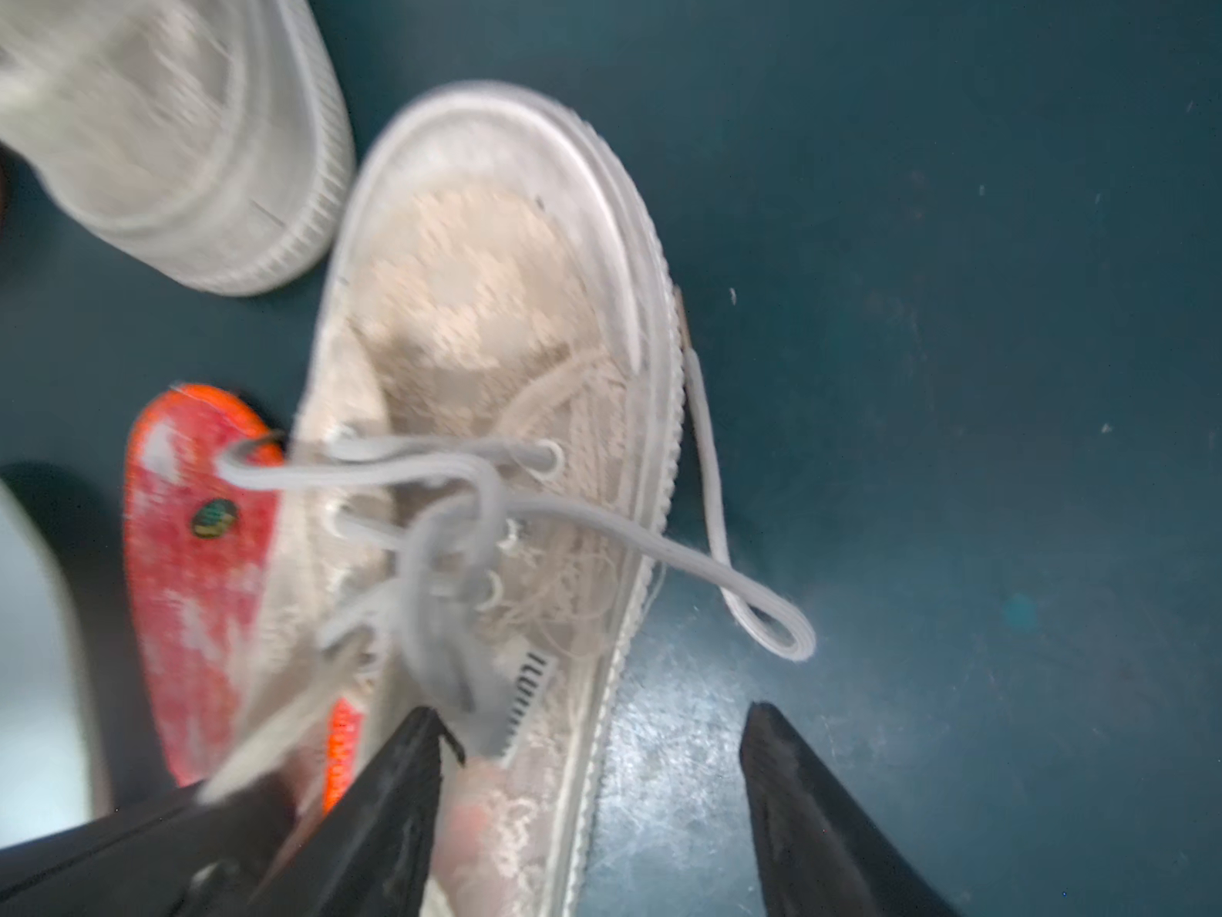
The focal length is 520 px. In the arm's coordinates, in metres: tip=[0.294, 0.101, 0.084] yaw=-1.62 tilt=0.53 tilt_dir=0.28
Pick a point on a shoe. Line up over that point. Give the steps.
Shoe: pixel (477, 478)
Where the gripper would land: (592, 702)
Gap right in the picture ≈ -0.024 m
Gap up in the picture ≈ 0.045 m
Picture right, in the arm's axes = (cos(yaw), sin(yaw)) = (cos(-1.62), sin(-1.62)) = (-0.049, -0.999)
Picture up, in the arm's axes = (-sin(yaw), cos(yaw)) = (0.999, -0.049)
Move = gap right · picture right + gap up · picture up = -0.024 · (-0.049, -0.999) + 0.045 · (0.999, -0.049) = (0.046, 0.022) m
Goal = tip + move = (0.294, 0.101) + (0.046, 0.022) = (0.340, 0.123) m
Length of the move = √(0.046² + 0.022²) = 0.051 m
Lined up before the move (within 0.02 m)? 0.051 ≥ 0.02, so no
